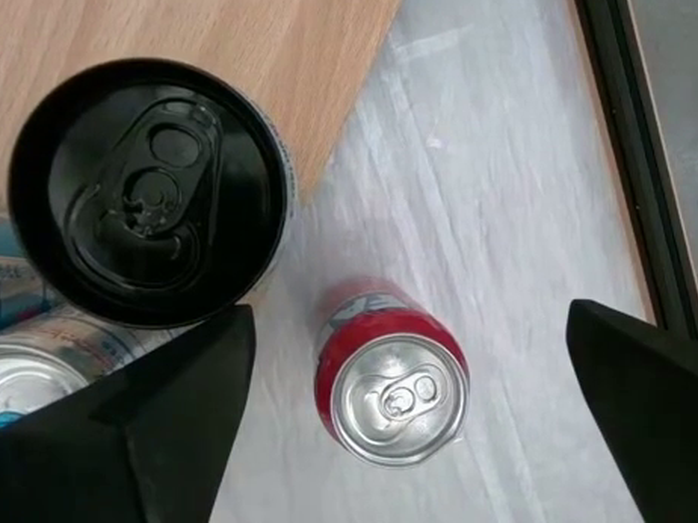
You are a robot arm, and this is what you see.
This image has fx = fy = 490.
For a loop over y counting down from height-1 in top-left-origin pixel coordinates, which is reached first, the black-lidded can at (148, 191) or the small red can at (390, 380)?
Answer:
The small red can.
Ranked by vertical place in the image, with rank 1 nearest the top edge, which of the small red can at (390, 380) or the black-lidded can at (148, 191) has the higher-numbered rank?
Answer:
The small red can.
A horizontal scan of the image sees the black-lidded can at (148, 191) before the small red can at (390, 380). At which edge, left or right, does the scan finish?
Answer:
Right.
Putting the black-lidded can at (148, 191) and the small red can at (390, 380) in a lunchbox without changing their sideways order in the image, on which side does the small red can at (390, 380) end up: right or left?
Answer:
Right.
